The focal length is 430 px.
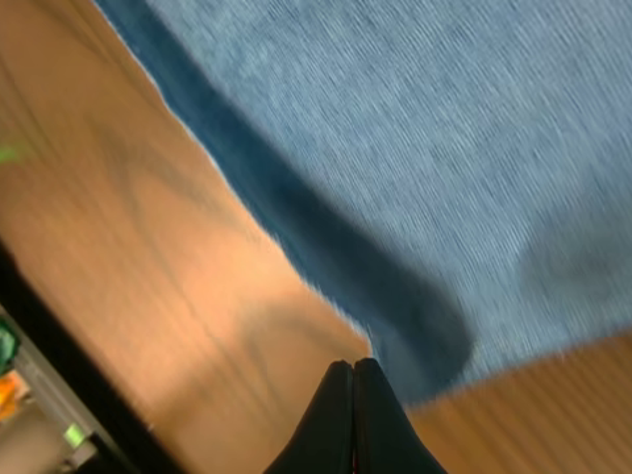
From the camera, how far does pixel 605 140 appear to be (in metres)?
0.10

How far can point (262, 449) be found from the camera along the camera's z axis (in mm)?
233

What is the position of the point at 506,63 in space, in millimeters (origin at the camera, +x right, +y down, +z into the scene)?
(49, -45, 106)

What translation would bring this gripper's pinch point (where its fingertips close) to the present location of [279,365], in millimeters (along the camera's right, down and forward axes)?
(-23, 25, 105)

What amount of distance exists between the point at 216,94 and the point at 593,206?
129mm

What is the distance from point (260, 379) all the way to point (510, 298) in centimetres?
13.1

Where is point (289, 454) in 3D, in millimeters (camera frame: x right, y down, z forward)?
(-3, 29, 58)

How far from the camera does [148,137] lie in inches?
7.45

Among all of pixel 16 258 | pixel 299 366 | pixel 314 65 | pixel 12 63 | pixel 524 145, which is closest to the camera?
pixel 524 145

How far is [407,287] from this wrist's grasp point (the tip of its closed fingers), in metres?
0.06

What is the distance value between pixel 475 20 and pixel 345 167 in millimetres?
58

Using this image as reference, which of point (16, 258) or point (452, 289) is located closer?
point (452, 289)

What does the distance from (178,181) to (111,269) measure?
0.09 m

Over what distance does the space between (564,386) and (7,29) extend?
0.28 meters

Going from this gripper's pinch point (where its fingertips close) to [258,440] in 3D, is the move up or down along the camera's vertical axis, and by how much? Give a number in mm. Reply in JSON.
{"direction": "down", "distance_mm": 75}

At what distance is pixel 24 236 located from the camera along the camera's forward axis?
286 millimetres

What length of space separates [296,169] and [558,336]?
0.10 metres

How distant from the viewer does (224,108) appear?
160 millimetres

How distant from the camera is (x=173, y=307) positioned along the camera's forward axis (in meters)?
0.23

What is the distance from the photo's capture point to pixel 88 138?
0.21 m

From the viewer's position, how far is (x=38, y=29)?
0.20m

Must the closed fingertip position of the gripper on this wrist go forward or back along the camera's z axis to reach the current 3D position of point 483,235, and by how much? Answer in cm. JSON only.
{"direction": "forward", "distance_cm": 3.0}

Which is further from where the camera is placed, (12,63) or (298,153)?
(12,63)

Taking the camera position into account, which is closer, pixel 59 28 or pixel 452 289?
pixel 452 289

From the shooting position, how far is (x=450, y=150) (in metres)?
0.12

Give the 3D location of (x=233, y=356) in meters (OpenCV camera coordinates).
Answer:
(-0.040, 0.059, 0.216)

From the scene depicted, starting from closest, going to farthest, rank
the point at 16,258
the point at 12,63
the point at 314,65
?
the point at 314,65 < the point at 12,63 < the point at 16,258
